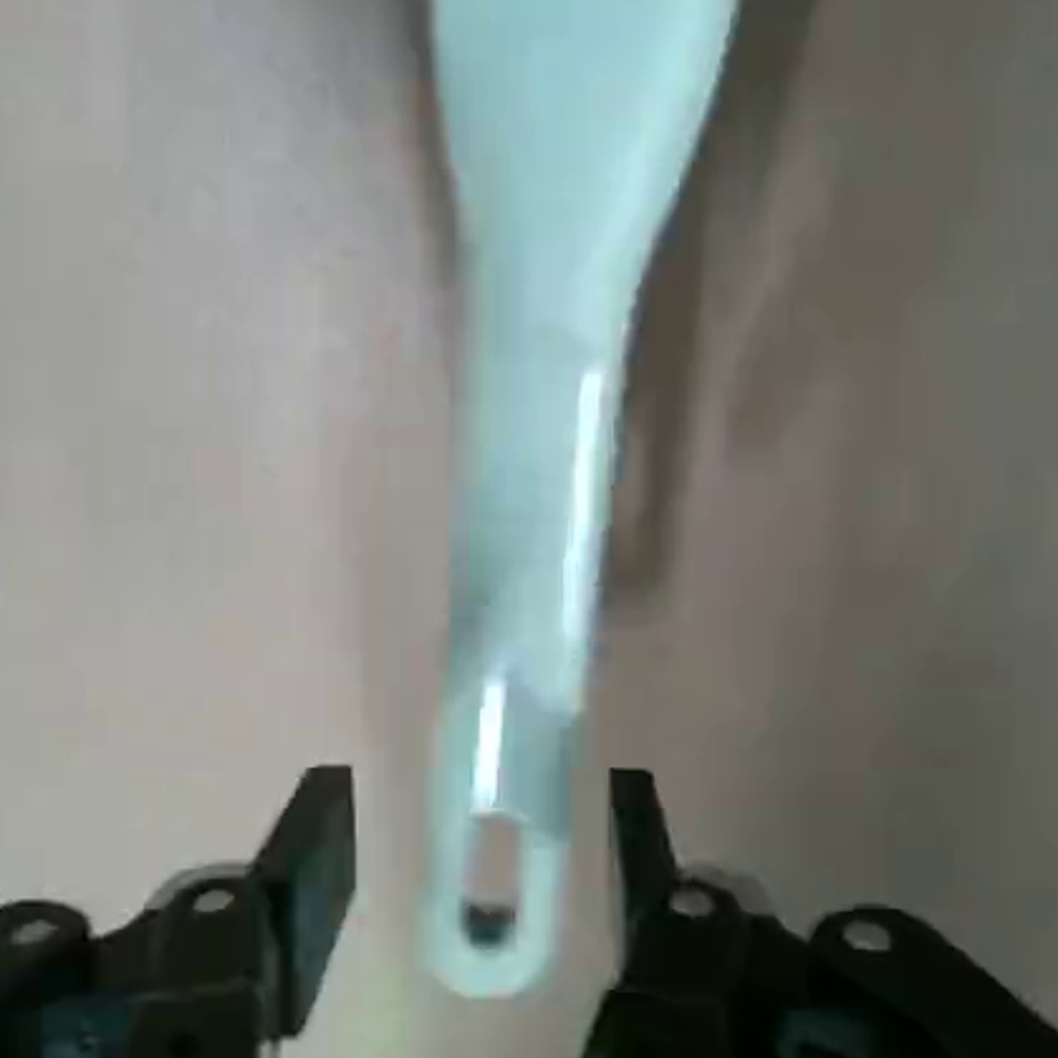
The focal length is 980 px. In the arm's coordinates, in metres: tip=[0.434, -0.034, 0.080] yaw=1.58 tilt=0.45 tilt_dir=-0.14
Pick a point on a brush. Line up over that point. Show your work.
Brush: at (571, 261)
Where the gripper would land: (483, 814)
Error right in the picture ≈ 0.013 m
Error up in the picture ≈ 0.083 m
Picture right, in the arm's axes = (cos(yaw), sin(yaw)) = (cos(1.58), sin(1.58)) = (-0.009, 1.000)
Picture up, in the arm's axes = (-sin(yaw), cos(yaw)) = (-1.000, -0.009)
Move = error right × picture right + error up × picture up = 0.013 × (-0.009, 1.000) + 0.083 × (-1.000, -0.009) = (-0.083, 0.012) m
Target = tip + move = (0.434, -0.034) + (-0.083, 0.012) = (0.351, -0.022) m
Length of the move = √((-0.083)² + 0.012²) = 0.084 m
Lined up before the move (within 0.02 m)? 0.084 ≥ 0.02, so no
